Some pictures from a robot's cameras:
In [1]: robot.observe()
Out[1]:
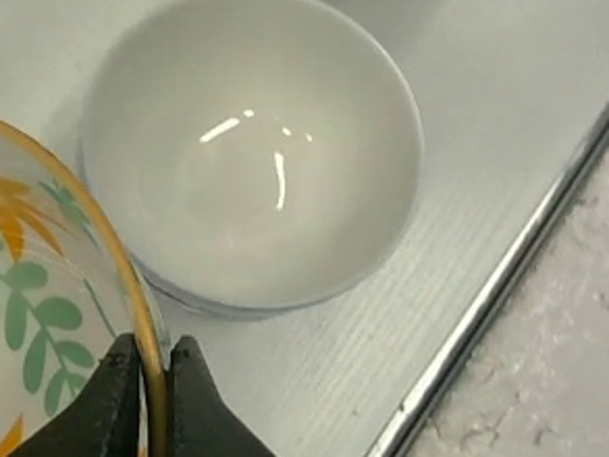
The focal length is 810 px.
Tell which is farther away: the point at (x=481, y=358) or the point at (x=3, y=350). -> point at (x=481, y=358)
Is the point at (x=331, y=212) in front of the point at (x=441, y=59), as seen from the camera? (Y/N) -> Y
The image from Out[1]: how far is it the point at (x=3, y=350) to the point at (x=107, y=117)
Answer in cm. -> 11.5
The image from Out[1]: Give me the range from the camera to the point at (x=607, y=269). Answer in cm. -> 40.9
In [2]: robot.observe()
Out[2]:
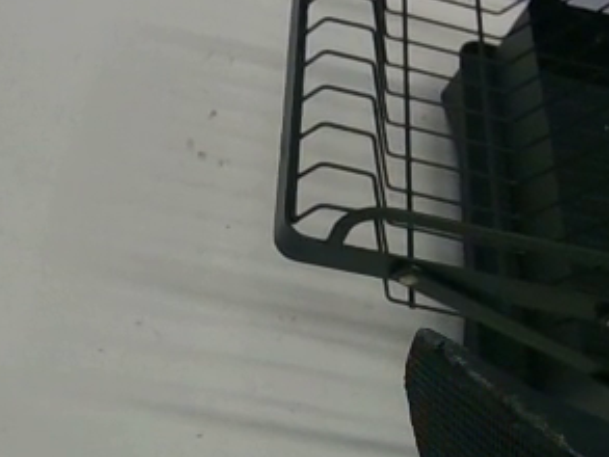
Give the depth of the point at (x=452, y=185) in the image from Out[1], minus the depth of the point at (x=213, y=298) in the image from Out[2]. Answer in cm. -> -8.1
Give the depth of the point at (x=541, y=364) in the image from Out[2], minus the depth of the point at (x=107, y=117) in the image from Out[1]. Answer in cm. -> 15.5
